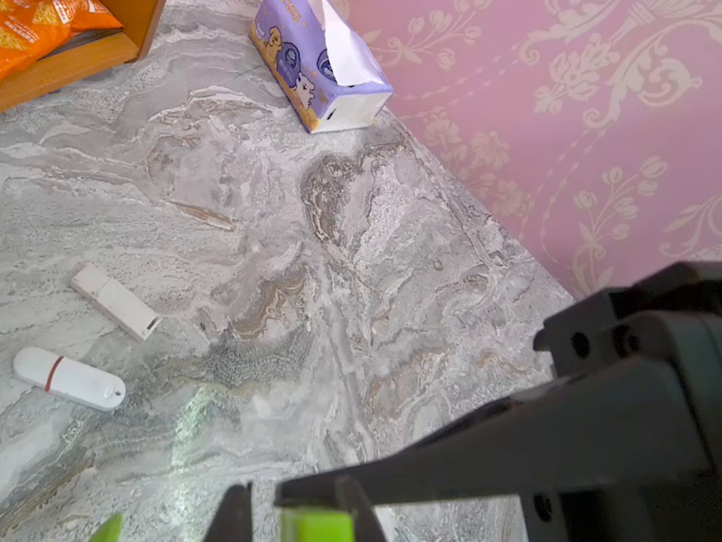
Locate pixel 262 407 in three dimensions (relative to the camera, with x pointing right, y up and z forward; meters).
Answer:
(-0.066, -0.082, 0.319)

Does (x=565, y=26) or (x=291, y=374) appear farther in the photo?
(x=565, y=26)

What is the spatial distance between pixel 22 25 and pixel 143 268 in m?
0.170

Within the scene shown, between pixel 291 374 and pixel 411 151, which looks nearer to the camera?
pixel 291 374

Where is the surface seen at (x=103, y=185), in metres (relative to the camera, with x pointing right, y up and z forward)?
(-0.181, 0.056, 0.318)

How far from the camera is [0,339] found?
241 millimetres

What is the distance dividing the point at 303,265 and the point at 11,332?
21.0cm

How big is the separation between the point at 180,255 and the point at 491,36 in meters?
0.449

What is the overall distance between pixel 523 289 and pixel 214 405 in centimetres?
39.1

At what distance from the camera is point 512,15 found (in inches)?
22.11

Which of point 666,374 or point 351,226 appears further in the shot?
point 351,226

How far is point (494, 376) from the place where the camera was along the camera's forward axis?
475 millimetres

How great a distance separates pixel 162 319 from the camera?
30.2 cm

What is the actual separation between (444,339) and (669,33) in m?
0.372

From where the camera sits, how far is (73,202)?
298 millimetres

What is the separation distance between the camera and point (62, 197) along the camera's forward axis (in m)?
0.295

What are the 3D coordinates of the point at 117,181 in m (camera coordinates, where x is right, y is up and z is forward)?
(-0.175, 0.060, 0.326)

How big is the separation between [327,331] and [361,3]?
0.435 meters

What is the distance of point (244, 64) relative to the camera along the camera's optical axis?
0.476 meters

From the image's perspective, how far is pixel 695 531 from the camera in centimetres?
10.4

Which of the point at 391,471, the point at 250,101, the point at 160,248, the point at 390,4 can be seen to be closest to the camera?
the point at 391,471

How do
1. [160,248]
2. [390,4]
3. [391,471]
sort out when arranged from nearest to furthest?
[391,471], [160,248], [390,4]

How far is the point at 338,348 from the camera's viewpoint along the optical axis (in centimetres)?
37.9
